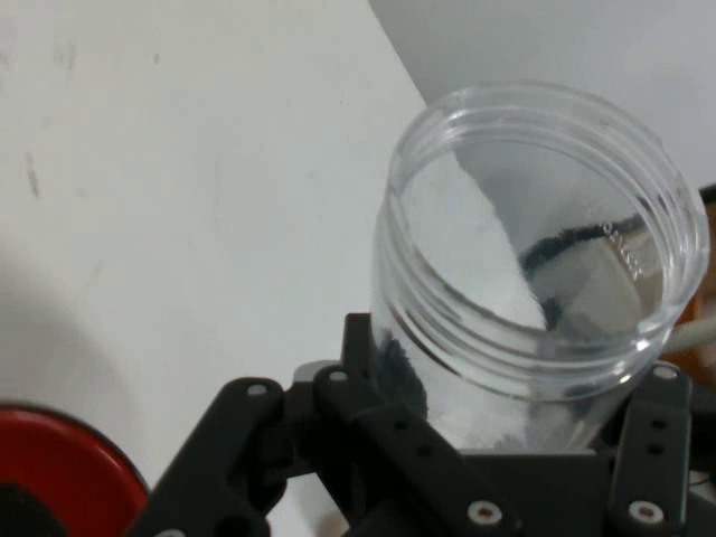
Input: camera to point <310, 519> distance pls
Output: about 18.8 inches
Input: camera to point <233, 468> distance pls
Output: about 4.5 inches
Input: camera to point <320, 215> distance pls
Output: about 23.2 inches
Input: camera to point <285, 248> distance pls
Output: about 21.5 inches
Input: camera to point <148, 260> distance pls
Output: about 17.6 inches
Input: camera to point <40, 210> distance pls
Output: about 15.9 inches
